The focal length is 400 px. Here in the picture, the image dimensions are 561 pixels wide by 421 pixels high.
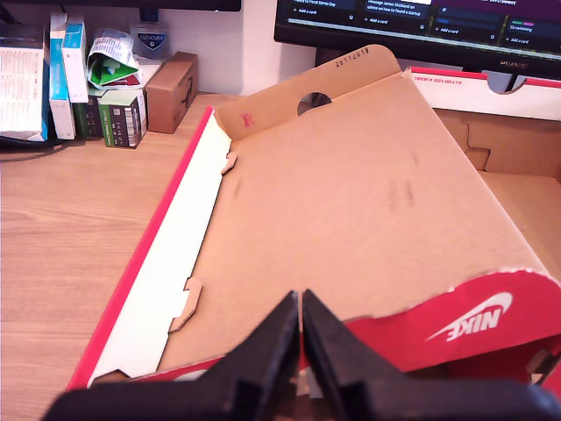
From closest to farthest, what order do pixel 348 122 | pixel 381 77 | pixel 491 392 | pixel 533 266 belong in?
pixel 491 392 < pixel 533 266 < pixel 348 122 < pixel 381 77

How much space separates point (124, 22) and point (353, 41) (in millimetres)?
305

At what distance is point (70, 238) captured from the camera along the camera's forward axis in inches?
12.26

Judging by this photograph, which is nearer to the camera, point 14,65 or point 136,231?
point 136,231

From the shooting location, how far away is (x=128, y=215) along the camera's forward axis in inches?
13.49

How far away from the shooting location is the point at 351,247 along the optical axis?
0.220m

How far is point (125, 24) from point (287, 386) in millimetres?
569

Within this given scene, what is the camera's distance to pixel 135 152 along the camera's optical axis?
42.9 centimetres

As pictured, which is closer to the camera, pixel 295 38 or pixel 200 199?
pixel 200 199

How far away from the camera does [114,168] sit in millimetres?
398

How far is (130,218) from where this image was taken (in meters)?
0.339

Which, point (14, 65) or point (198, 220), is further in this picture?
point (14, 65)

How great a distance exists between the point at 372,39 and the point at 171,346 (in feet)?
1.307

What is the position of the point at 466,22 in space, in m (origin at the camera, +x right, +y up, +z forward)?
(0.194, 0.217, 0.439)

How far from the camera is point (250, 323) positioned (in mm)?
208

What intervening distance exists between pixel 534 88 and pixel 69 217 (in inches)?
18.24

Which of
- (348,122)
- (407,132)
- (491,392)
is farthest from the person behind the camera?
(348,122)

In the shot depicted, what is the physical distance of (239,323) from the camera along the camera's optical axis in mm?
211

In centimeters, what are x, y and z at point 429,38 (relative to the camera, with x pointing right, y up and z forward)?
(15.6, 20.4, 45.0)

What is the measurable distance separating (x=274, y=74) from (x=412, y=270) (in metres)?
0.483

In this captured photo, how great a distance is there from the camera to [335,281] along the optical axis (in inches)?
8.06

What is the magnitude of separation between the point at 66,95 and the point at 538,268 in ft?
1.357

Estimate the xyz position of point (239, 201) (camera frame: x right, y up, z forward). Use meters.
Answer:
(-0.042, 0.014, 0.324)
